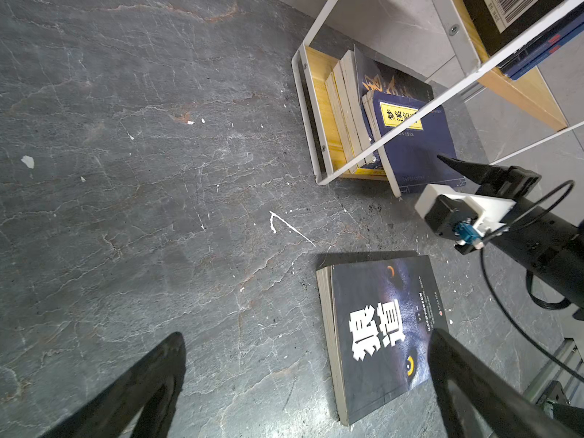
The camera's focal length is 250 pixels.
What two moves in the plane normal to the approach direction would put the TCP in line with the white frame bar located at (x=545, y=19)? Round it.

Right by 0.15 m, up by 0.12 m

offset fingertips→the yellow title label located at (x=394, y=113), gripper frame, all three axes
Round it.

Right by 0.11 m, up by 0.05 m, forward by 0.27 m

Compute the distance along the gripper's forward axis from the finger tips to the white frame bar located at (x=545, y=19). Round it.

0.12 m

